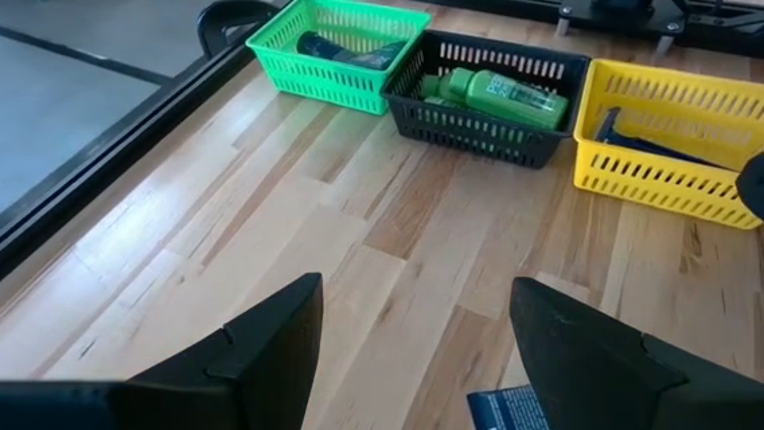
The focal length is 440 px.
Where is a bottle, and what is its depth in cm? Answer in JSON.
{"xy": [499, 96], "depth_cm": 36.2}
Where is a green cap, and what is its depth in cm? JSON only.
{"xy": [460, 75], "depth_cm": 38.2}
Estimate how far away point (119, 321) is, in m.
0.299
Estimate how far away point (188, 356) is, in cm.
6.6
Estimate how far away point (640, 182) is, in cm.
31.9
